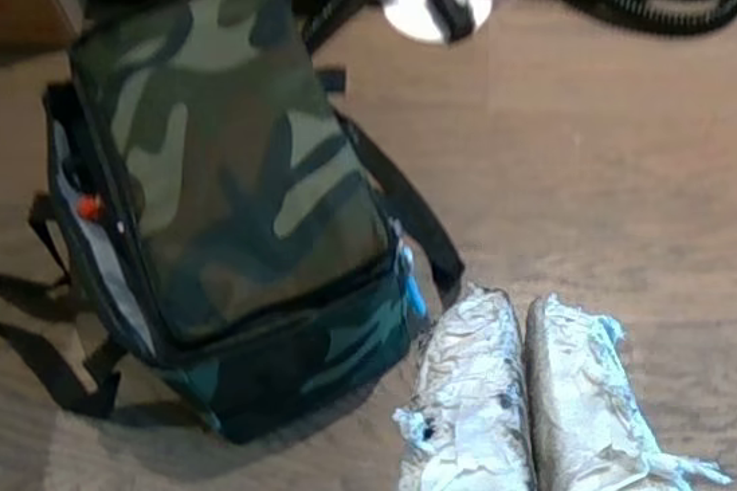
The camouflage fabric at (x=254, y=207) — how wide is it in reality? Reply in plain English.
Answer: About 16.2 cm.
